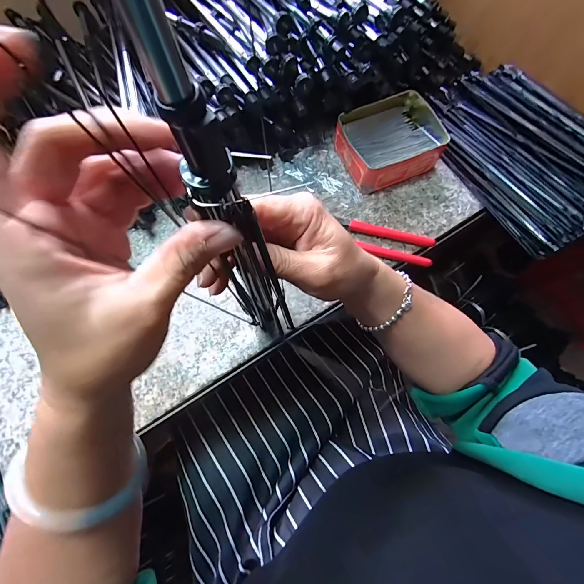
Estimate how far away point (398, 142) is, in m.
0.398
